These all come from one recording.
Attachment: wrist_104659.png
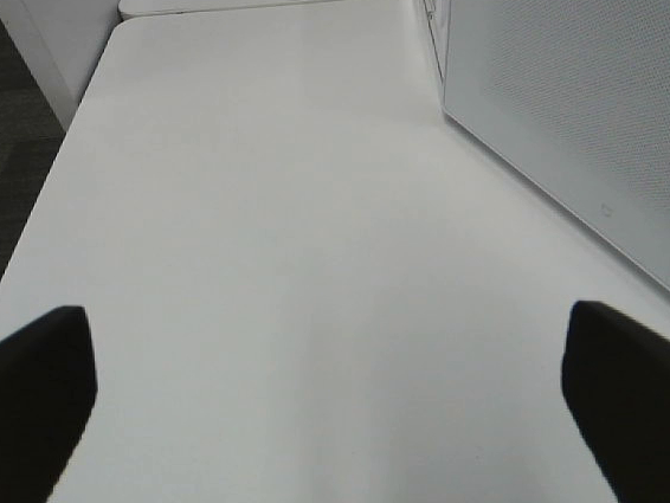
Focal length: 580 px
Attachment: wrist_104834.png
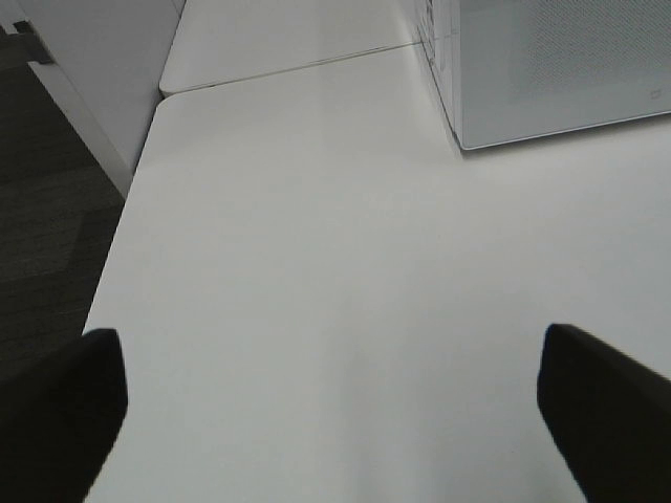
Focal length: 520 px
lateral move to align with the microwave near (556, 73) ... 203 millimetres to the right
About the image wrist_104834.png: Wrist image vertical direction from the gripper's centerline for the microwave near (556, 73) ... Up
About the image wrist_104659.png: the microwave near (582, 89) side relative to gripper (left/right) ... Right
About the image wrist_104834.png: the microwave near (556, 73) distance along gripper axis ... 377 millimetres
